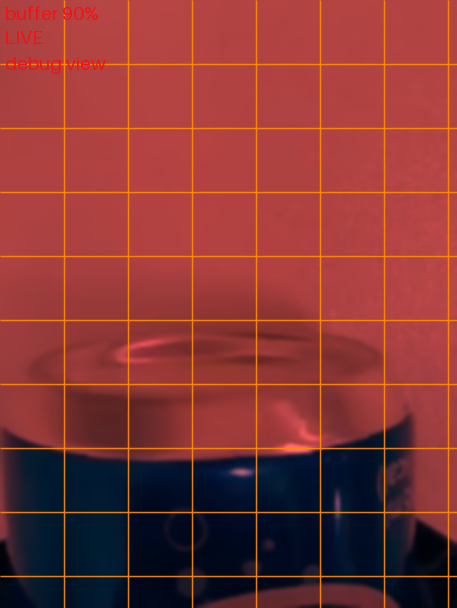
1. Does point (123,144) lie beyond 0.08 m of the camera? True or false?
true
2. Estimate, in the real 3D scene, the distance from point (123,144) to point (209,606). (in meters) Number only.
0.077
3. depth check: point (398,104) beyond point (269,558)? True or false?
true
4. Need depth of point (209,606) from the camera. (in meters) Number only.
0.094
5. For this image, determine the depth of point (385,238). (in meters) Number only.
0.140
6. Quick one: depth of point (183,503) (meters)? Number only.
0.093
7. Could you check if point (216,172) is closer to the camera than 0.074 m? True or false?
false
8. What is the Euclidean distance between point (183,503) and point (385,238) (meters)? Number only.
0.064
